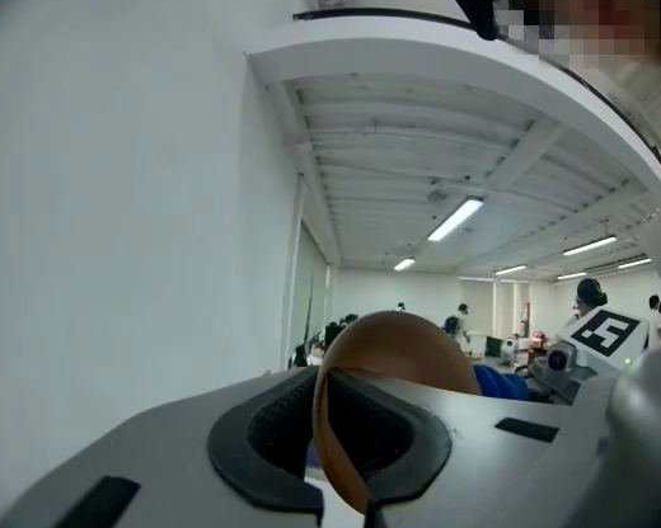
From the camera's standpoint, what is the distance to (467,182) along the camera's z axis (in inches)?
72.04

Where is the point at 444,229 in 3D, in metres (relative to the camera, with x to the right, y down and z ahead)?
(1.511, -0.474, 2.363)

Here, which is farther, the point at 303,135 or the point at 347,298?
the point at 347,298

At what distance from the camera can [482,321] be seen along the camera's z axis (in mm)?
4827

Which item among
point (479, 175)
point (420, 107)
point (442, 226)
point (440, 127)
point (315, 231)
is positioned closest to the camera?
point (420, 107)

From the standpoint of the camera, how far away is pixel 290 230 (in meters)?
1.638

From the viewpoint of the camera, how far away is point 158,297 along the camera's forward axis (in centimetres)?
42.5

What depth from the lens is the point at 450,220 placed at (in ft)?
6.858

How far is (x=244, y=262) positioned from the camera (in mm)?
916

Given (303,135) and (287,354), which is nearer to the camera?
(303,135)

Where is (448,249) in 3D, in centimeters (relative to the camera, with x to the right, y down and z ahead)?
(267.1, -35.2, 403.6)

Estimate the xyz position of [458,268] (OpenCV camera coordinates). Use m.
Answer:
(3.594, 0.093, 4.909)

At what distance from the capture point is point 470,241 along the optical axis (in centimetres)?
345.6

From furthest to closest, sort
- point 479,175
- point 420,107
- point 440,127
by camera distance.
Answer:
point 479,175, point 440,127, point 420,107

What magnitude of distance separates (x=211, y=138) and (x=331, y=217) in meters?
2.573

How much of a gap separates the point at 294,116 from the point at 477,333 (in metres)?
6.517

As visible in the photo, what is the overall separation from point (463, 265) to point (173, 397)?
6.061 meters

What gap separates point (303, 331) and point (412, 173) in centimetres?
274.0

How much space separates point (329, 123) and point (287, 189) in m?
0.646

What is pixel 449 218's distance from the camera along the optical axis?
207.3 cm

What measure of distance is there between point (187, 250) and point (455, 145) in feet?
6.725

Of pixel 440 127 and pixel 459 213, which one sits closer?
pixel 440 127

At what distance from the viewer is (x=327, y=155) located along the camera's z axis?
1.738 m
